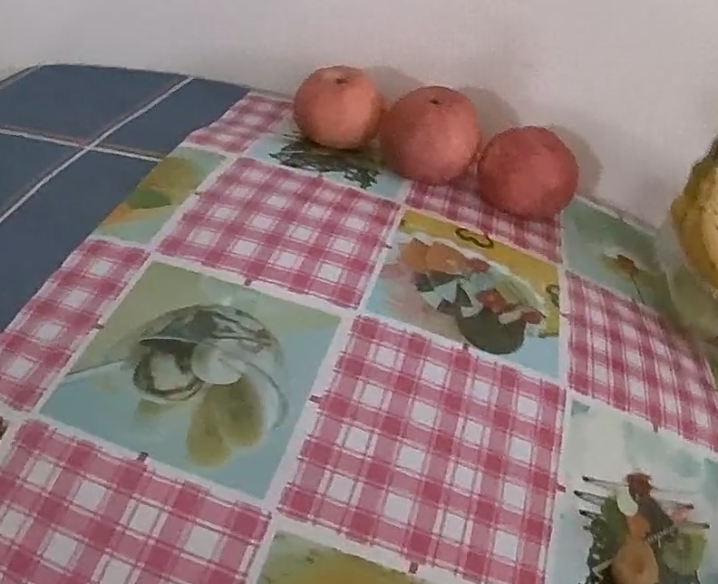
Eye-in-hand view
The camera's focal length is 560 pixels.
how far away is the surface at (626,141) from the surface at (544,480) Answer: 34.5 cm
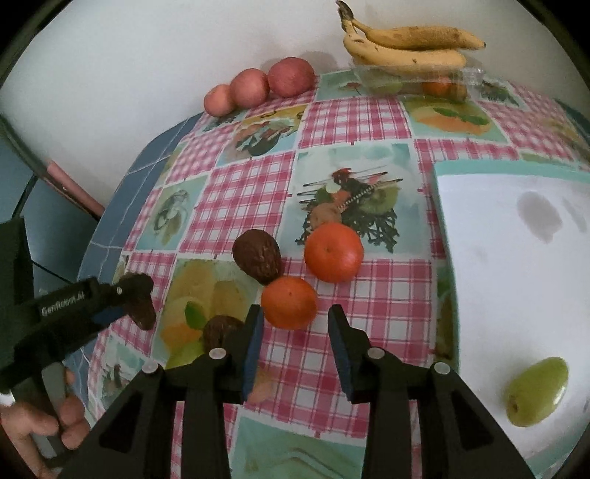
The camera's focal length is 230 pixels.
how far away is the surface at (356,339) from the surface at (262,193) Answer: 17.8 cm
